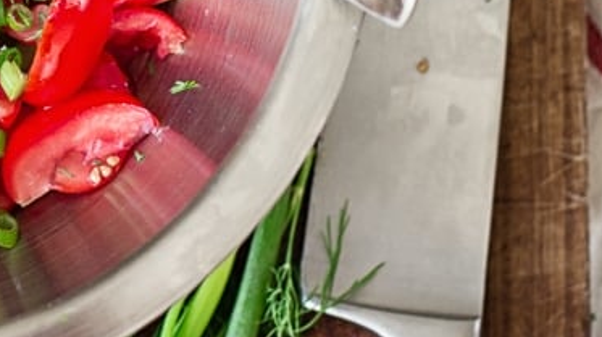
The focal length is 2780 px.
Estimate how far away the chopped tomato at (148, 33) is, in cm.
80.7
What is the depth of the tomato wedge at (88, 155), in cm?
79.0
